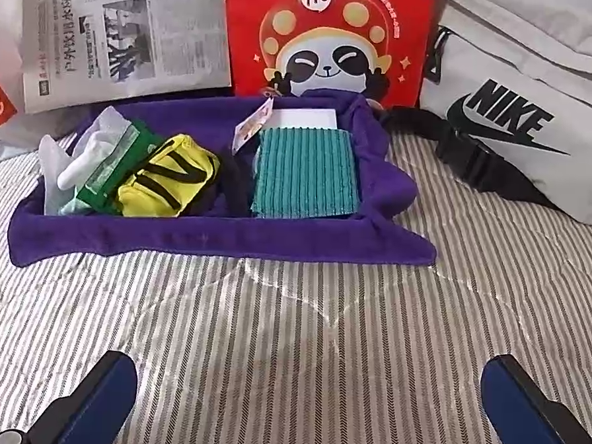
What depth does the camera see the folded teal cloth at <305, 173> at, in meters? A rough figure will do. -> ~0.35 m.
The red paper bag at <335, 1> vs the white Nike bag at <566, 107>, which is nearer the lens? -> The white Nike bag.
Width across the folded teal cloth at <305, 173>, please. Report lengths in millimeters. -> ~89 mm.
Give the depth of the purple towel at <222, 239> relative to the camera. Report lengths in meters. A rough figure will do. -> ~0.32 m.
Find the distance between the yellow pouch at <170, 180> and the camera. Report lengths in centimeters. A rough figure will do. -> ~36 cm.
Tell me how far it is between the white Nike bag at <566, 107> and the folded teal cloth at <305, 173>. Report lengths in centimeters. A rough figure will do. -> ~26 cm.
